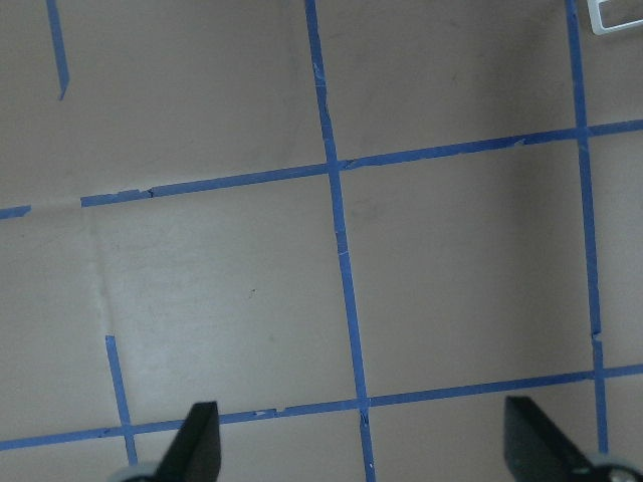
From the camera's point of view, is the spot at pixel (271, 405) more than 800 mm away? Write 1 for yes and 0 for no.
0
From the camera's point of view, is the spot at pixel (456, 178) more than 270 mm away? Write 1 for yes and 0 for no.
1
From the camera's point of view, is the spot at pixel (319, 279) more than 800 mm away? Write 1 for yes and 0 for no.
0
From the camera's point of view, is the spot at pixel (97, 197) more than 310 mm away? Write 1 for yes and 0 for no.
1
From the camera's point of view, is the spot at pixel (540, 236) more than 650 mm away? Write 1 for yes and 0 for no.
0
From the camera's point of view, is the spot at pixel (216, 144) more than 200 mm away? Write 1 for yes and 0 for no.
1
